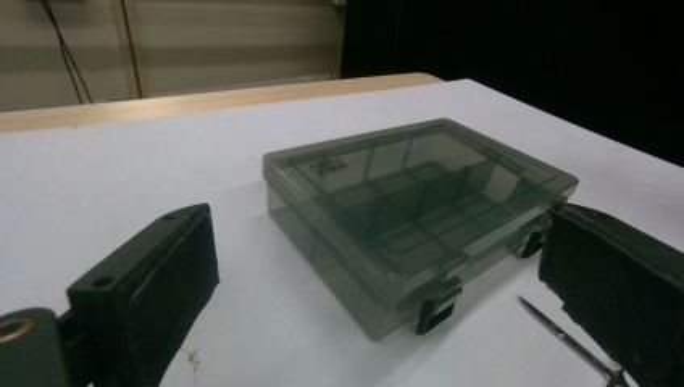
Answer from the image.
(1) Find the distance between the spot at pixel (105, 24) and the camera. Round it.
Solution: Around 119 centimeters
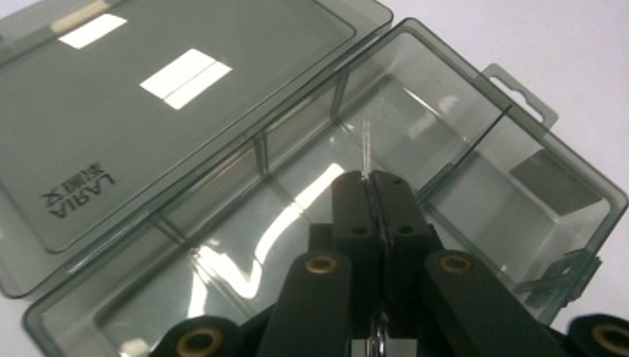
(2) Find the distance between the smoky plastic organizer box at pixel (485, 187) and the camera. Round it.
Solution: Around 20 centimeters
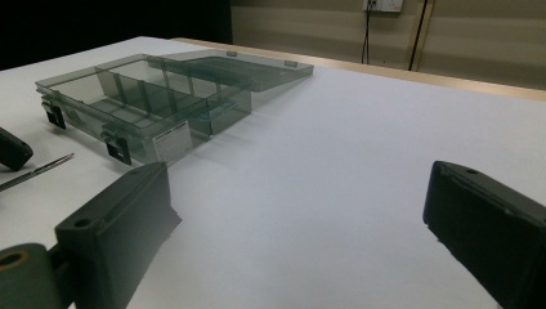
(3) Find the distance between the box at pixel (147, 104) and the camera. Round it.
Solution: Around 31 centimeters
